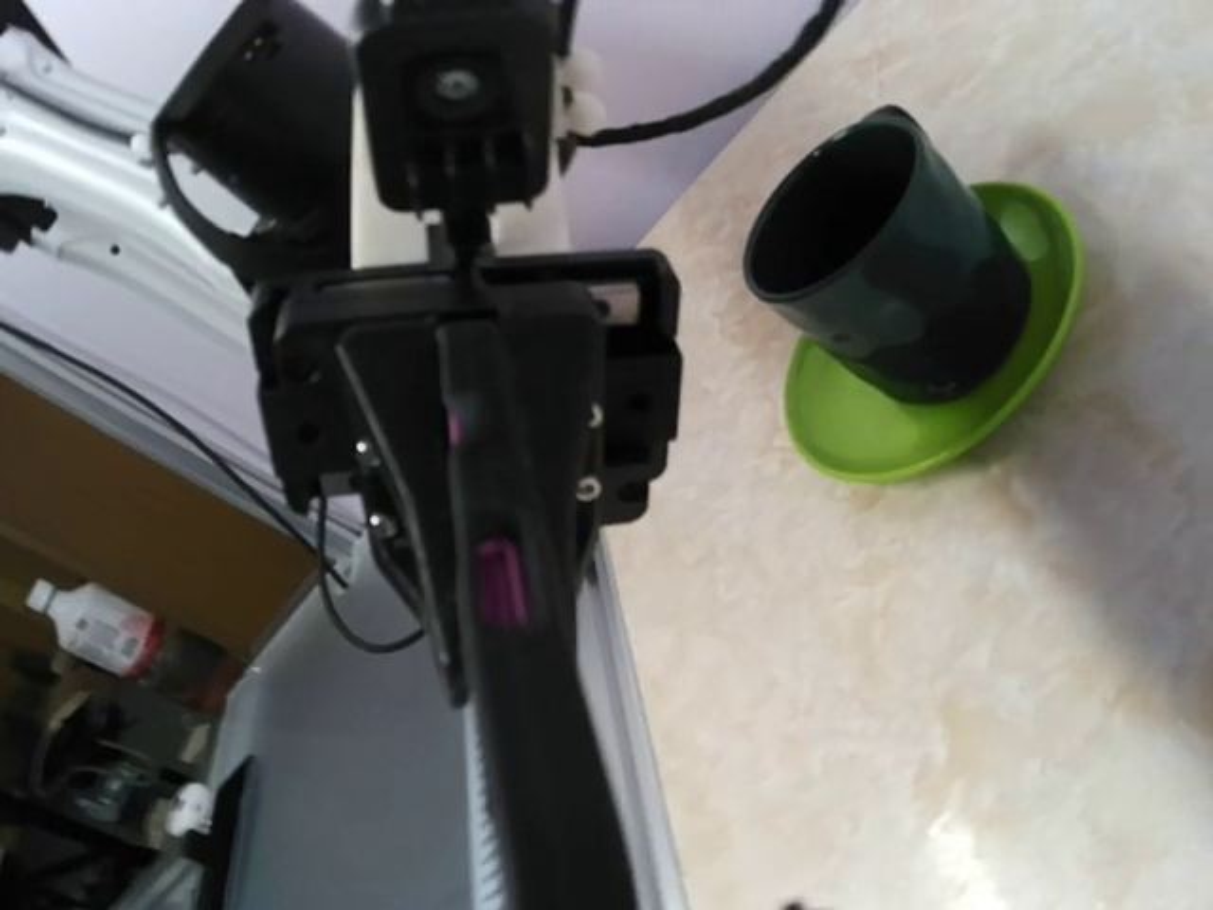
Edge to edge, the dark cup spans 82 mm.
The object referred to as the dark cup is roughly 116 mm long.
